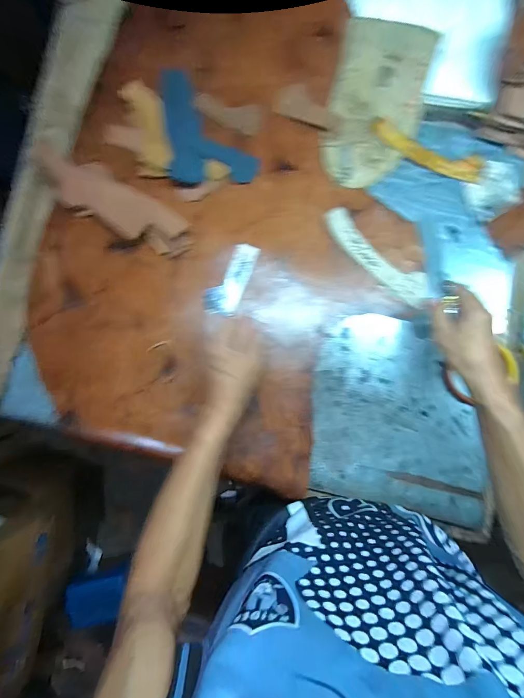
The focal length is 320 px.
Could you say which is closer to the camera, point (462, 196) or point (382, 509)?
point (382, 509)

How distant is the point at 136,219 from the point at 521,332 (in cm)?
64.9

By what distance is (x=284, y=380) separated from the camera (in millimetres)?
513

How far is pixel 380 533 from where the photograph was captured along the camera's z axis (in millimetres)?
369

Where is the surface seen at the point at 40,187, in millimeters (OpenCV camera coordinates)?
(-381, -277, 553)

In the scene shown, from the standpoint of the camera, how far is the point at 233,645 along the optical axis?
0.749ft

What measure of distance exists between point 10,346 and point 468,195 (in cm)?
80.1

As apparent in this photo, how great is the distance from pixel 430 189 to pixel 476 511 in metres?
0.505

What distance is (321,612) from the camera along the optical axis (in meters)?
0.259

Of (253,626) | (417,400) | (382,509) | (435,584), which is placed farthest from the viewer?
(417,400)

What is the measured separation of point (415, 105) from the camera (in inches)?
20.50

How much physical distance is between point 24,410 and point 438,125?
82.6 centimetres

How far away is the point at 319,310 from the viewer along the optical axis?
52.3cm

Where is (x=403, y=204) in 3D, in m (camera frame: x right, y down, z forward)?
(0.232, -0.238, 0.529)

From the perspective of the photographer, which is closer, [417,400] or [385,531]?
[385,531]

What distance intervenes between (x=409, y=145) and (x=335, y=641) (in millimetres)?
650

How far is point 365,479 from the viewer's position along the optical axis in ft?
1.584

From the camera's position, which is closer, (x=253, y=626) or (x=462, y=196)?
(x=253, y=626)

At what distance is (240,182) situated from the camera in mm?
545

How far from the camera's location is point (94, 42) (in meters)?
0.550

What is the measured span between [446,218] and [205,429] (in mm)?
505

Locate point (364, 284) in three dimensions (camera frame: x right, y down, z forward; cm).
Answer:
(16.6, -10.3, 51.8)

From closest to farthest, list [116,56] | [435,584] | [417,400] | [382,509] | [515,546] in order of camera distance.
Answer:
[435,584], [515,546], [382,509], [417,400], [116,56]
